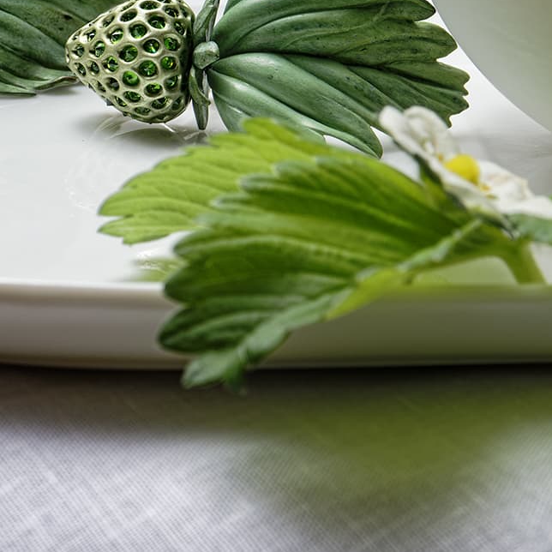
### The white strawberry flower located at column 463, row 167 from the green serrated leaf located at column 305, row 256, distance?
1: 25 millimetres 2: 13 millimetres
1

